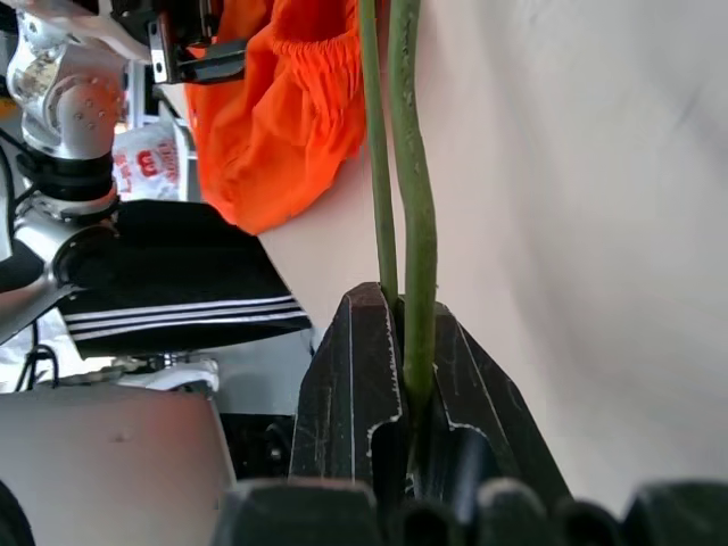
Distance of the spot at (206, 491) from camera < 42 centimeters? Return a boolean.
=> True
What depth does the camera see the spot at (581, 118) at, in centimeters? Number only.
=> 11.1
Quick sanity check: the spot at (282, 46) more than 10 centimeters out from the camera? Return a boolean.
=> True
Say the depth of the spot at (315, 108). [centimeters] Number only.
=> 19.7
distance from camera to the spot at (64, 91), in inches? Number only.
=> 11.3
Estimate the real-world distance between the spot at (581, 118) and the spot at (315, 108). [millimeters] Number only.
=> 119
